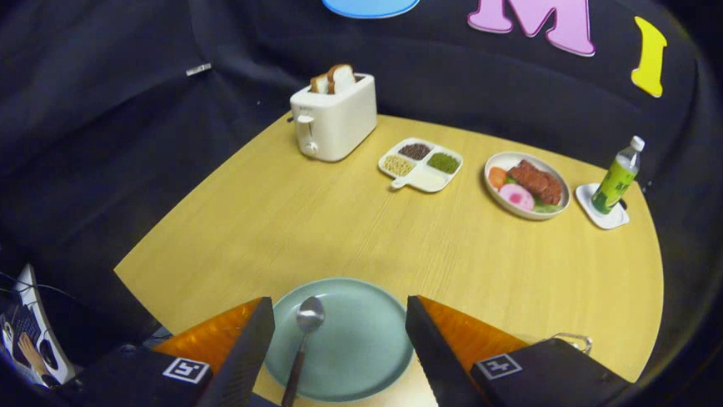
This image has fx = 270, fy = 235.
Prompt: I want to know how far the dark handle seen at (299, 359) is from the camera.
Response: 28.4 cm.

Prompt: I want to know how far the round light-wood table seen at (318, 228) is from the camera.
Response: 47.5 cm.

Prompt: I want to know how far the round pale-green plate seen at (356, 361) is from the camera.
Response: 29.0 cm.

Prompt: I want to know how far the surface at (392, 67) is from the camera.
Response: 68.9 cm.

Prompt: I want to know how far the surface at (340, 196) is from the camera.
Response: 54.1 cm.

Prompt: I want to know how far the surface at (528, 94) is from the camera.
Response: 59.5 cm.

